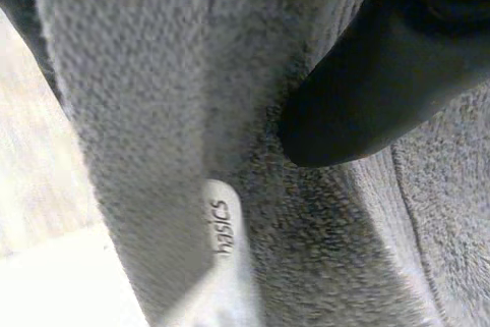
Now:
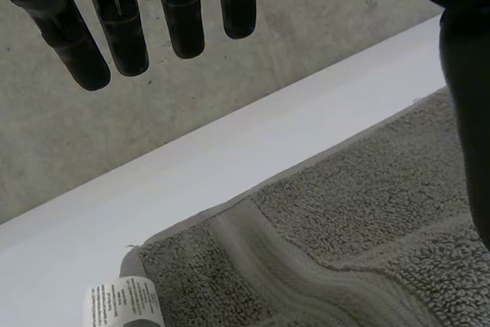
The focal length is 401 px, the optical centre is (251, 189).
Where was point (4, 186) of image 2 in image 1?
out of view
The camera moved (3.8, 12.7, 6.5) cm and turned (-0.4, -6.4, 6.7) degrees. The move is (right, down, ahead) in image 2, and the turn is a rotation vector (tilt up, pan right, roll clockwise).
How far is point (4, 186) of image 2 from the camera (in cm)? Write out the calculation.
Match in image 1: out of view, so can't triangulate
Depth by eye ~ 60.7 cm
